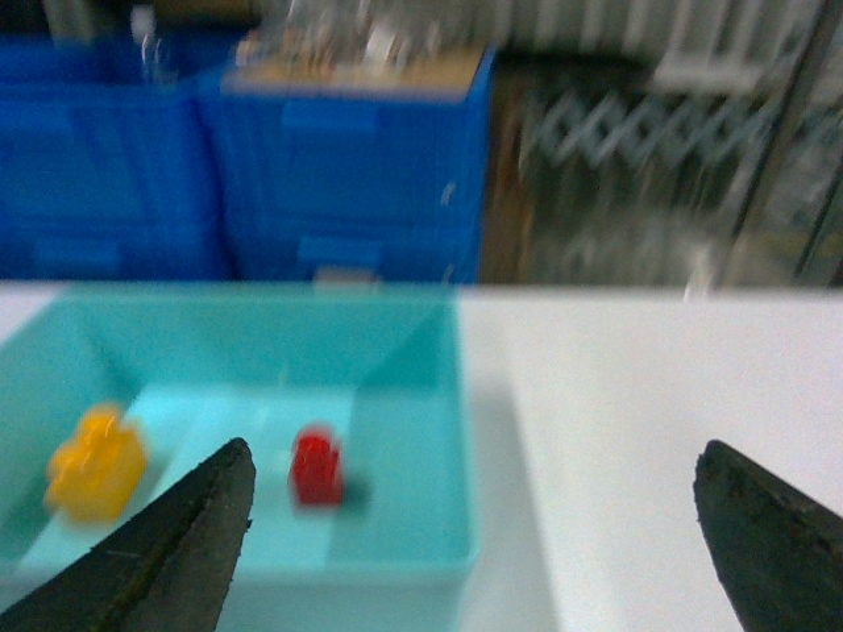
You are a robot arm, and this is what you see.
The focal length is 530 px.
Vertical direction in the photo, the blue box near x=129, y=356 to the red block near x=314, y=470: down.
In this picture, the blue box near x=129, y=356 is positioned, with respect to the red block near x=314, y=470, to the left.
